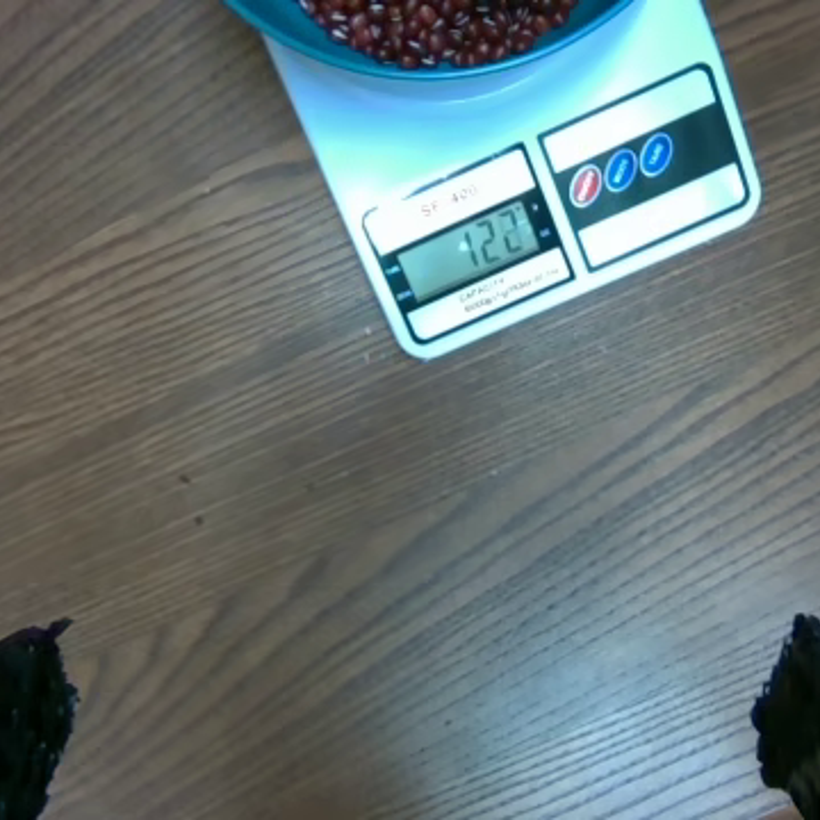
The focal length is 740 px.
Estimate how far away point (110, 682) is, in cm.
33.5
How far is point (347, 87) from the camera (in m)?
0.278
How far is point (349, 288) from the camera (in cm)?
30.9
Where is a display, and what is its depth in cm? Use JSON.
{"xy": [490, 240], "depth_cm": 28.8}
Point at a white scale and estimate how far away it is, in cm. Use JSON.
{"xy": [531, 178], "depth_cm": 28.2}
